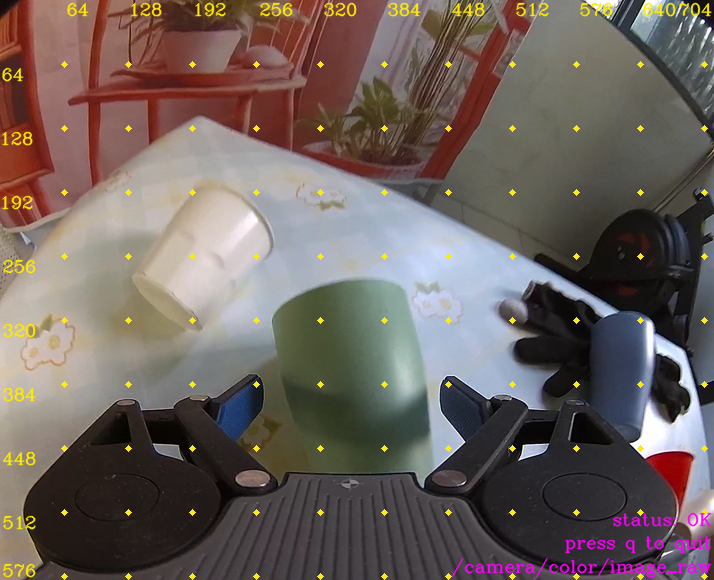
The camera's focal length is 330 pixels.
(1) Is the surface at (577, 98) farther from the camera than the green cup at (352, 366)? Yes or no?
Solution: Yes.
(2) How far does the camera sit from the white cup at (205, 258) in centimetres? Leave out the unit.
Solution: 15.3
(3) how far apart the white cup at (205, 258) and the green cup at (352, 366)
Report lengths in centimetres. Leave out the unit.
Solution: 9.0
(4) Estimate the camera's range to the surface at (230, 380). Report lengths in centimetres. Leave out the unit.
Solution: 17.1
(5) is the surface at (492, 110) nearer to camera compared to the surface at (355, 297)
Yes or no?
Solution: No.
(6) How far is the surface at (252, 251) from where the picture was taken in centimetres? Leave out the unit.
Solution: 17.5
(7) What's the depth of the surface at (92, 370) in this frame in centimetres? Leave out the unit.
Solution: 14.4
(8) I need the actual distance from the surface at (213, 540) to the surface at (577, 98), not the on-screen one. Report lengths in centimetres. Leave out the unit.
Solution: 132.2
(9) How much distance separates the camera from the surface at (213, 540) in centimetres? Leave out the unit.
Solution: 4.1
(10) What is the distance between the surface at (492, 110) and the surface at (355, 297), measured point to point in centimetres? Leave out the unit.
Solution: 112.6
